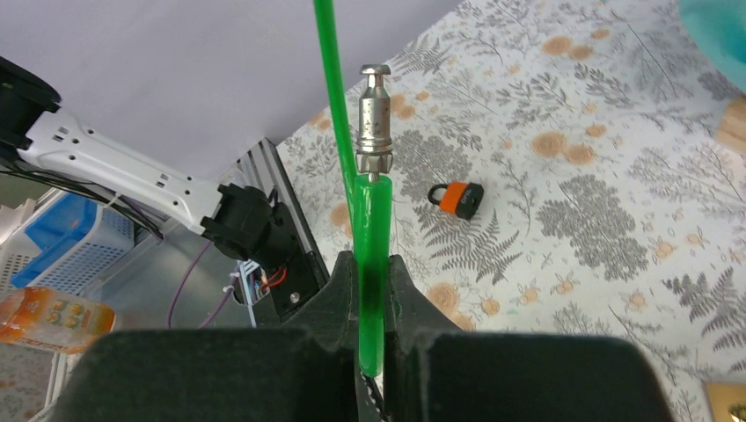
how wide is the padlock, more than 100 millimeters? nope
Report the depth value at the padlock. Report lengths in millimeters. about 468 millimeters
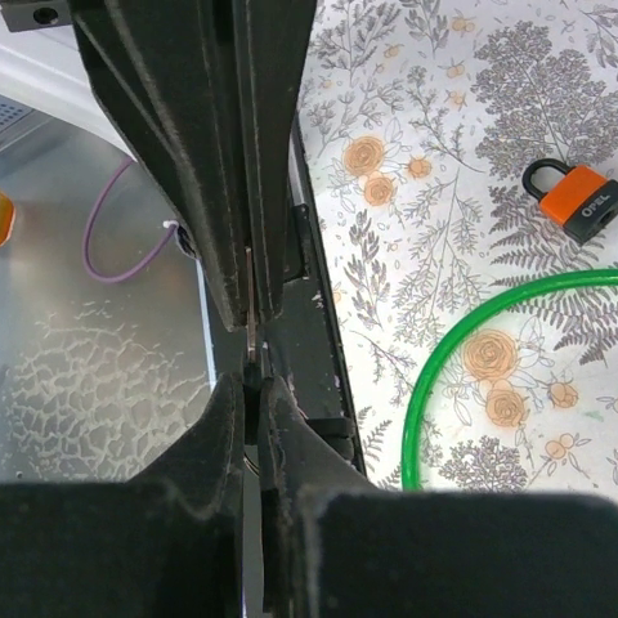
Report the depth value at the padlock. Report lengths in millimeters. about 393 millimeters
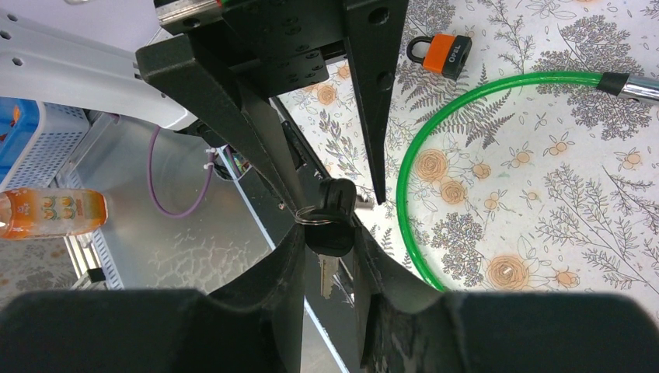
Report the depth value at the orange padlock @ (447,54). Report lengths in millimeters. about 379 millimeters
